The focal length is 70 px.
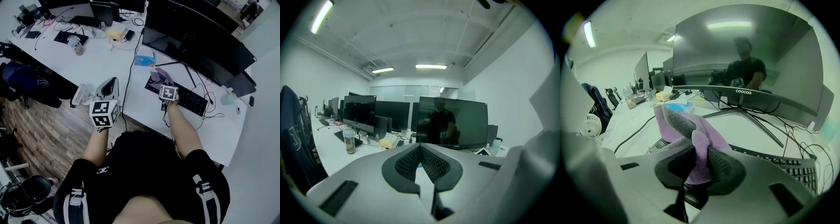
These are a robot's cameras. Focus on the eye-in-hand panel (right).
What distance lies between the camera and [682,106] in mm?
262

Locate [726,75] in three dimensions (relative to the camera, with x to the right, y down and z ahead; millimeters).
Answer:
(75, -115, 178)

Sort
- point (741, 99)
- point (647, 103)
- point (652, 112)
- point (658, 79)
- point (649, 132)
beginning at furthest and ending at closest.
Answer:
point (658, 79) > point (647, 103) > point (652, 112) > point (741, 99) > point (649, 132)

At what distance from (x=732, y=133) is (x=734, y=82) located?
15.6 cm

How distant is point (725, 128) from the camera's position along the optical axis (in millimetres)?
213

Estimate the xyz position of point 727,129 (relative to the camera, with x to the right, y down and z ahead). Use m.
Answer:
(0.086, 0.053, 0.208)

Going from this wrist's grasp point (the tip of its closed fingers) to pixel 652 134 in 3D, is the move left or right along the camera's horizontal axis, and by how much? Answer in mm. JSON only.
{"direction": "left", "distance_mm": 165}

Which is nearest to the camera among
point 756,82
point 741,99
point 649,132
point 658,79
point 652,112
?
point 756,82

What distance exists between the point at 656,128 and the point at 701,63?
0.292 metres

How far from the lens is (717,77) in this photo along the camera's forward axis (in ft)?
0.635

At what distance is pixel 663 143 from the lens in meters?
0.146

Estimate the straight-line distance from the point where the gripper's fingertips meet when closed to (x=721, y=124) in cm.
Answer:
14.7

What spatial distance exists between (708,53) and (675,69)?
169mm

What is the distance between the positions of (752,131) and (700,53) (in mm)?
323

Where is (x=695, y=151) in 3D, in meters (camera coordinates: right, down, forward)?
(-0.010, 0.060, 0.094)

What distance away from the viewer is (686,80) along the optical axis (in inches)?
10.07

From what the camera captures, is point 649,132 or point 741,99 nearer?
point 649,132

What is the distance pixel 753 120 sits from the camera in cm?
21.1

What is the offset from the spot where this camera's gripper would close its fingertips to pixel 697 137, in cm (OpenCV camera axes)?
(0.1, -1.7, -0.9)

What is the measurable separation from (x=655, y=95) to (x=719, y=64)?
2.660ft

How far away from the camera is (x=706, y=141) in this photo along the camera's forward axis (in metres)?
0.098

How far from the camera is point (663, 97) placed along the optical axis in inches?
19.25

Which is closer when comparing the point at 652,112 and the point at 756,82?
the point at 756,82

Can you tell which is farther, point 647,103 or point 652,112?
point 647,103

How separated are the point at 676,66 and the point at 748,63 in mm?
288

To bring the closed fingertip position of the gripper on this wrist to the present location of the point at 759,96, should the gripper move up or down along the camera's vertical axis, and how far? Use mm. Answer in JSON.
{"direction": "up", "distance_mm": 100}

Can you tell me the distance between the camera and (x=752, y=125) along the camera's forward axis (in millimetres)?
208
